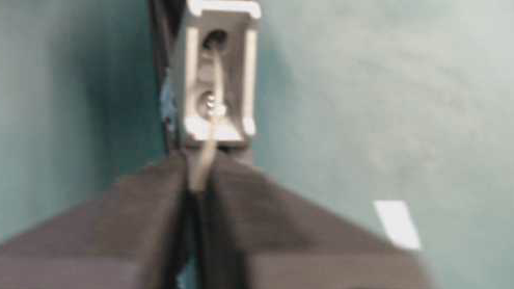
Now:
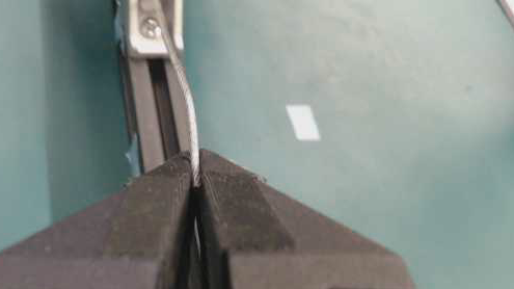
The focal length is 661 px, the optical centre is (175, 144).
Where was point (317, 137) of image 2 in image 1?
[417, 244]
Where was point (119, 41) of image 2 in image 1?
[168, 119]
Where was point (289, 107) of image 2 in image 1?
[378, 204]
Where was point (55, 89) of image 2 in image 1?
[82, 176]
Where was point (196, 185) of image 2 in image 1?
moved
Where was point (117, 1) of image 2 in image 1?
[167, 68]
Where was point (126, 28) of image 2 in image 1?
[179, 105]
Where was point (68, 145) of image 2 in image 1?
hidden
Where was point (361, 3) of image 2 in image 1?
[455, 68]
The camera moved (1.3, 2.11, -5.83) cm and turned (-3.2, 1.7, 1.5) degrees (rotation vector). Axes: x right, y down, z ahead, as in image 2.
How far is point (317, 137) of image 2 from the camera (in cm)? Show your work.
Same point in image 1: (417, 244)
Lens distortion: small
Without the rotation = (417, 244) rotated by (3.2, -1.7, -1.5) degrees = (395, 200)
Shift in x = 395 − 317 = 78 px
Pixels from centre = 395 − 175 = 220 px
Depth = (focal length × move right − pixels from centre × move ahead) / shift = (661 × 1.3 − 220 × (-5.83)) / 78 = (859.3 − (-1282.6)) / 78 = 2141.9 / 78 = 27.5 cm
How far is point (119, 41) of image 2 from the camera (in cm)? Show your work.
Same point in image 1: (168, 119)
Lens distortion: small
Without the rotation = (168, 119) rotated by (3.2, -1.7, -1.5) degrees = (147, 82)
Shift in y = 82 − 41 = 41 px
Pixels from centre = 82 − 144 = -62 px
Depth = (focal length × move down − pixels from centre × move ahead) / shift = (661 × 2.11 − (-62) × (-5.83)) / 41 = (1394.71 − 361.46) / 41 = 1033.25 / 41 = 25.2 cm
